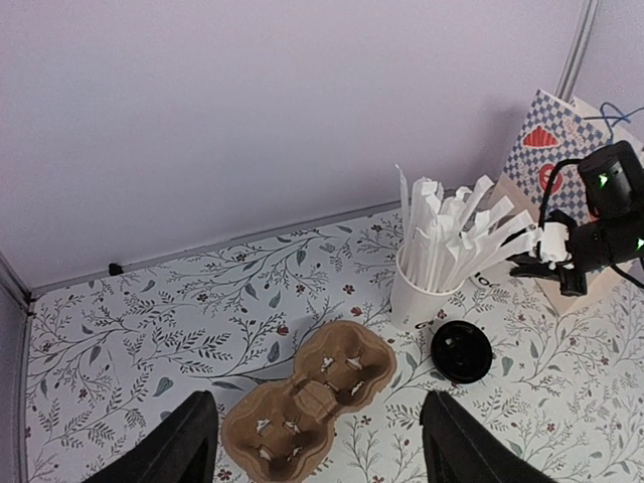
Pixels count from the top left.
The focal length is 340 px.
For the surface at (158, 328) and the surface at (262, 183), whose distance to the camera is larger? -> The surface at (262, 183).
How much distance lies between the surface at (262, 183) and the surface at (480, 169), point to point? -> ~505 mm.
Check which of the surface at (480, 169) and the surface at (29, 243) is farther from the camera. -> The surface at (480, 169).
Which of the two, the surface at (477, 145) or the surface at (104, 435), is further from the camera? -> The surface at (477, 145).
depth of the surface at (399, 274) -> ~387 mm.
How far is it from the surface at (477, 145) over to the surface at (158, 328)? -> ~690 mm.
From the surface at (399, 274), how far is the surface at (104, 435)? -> ~411 mm.
